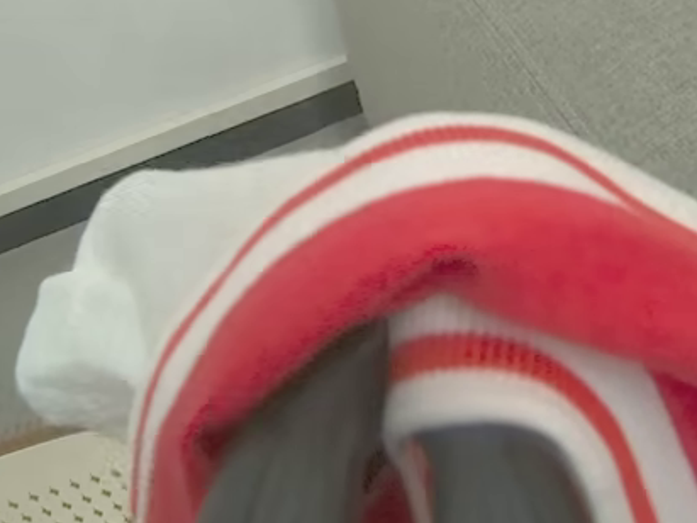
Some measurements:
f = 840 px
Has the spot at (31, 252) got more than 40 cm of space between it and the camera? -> Yes.
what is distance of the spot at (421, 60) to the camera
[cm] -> 41.2 cm.
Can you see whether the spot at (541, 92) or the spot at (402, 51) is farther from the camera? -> The spot at (402, 51).
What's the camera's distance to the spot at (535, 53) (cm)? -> 33.4 cm.
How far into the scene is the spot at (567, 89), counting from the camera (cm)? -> 31.5 cm.
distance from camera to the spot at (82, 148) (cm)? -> 78.6 cm.
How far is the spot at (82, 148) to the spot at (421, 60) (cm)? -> 46.7 cm.
